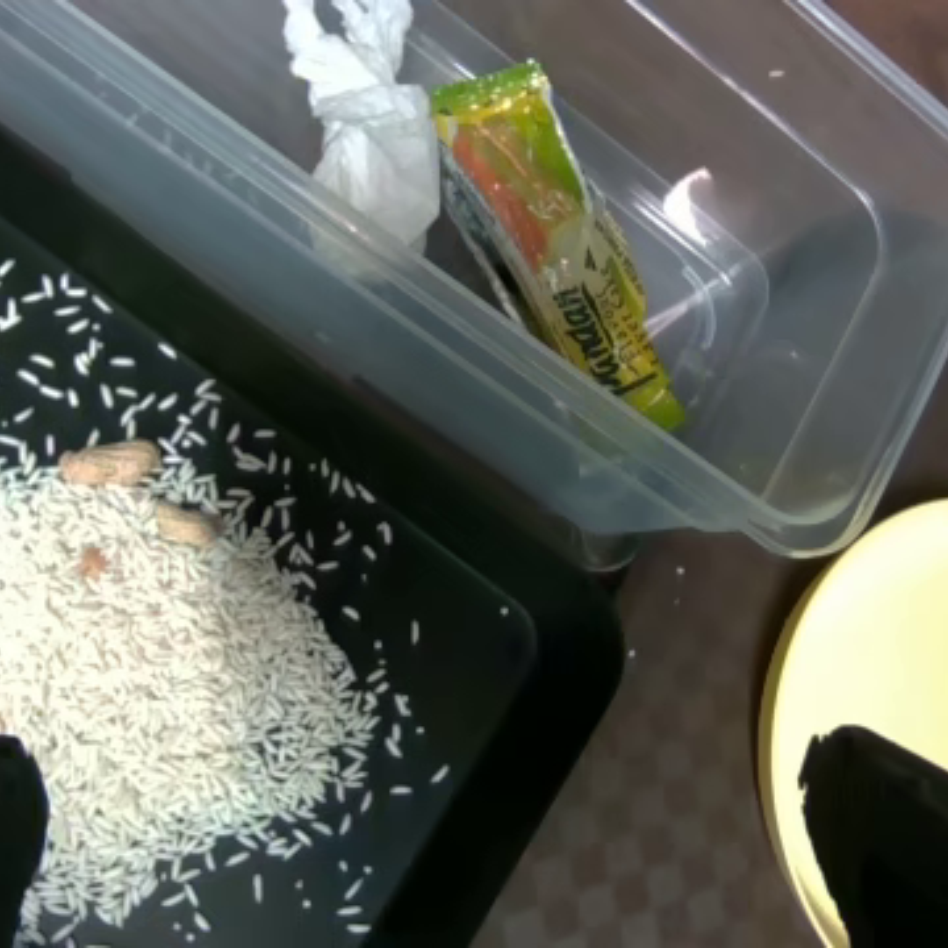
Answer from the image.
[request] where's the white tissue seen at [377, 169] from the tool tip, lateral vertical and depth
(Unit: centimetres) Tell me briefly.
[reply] 1.1 centimeters to the left, 4.3 centimeters up and 19.4 centimeters forward.
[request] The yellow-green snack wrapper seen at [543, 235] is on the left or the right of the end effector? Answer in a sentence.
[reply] That's right.
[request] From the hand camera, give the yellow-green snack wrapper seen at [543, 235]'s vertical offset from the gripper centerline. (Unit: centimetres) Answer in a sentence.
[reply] It's 2.0 centimeters up.
